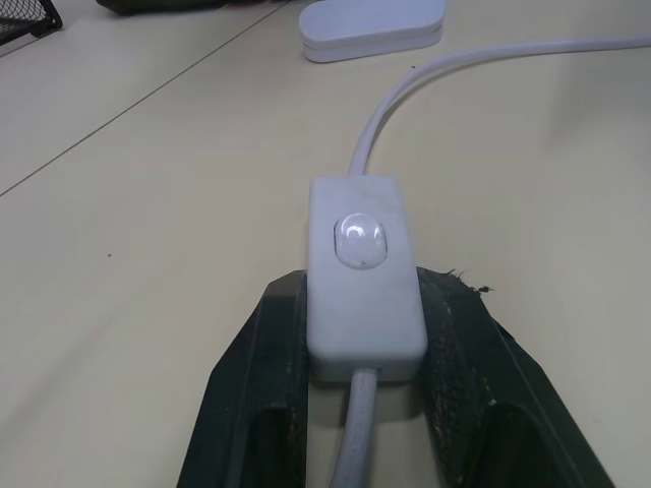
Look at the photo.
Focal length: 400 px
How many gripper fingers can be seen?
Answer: There are two gripper fingers in view.
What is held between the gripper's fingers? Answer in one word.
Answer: Switch
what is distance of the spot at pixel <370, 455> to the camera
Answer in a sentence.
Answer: In this image, the depth of the spot at pixel <370, 455> is roughly 77 mm.
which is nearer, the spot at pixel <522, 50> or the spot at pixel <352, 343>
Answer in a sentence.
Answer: Of the spot at pixel <522, 50> and the spot at pixel <352, 343>, the one in front from the camera's view is the spot at pixel <352, 343>.
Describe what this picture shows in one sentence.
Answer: Two dark gripper fingers hold a white inline cord switch above a pale surface, with a white rounded object and parts of other dark items behind it.
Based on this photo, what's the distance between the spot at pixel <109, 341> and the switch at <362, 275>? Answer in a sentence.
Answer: The real-world distance between the spot at pixel <109, 341> and the switch at <362, 275> is approximately 75 mm.
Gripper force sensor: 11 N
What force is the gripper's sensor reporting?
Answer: The gripper's force sensor reports 11 N.
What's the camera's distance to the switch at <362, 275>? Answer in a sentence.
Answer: The switch at <362, 275> is at a depth of 87 mm.
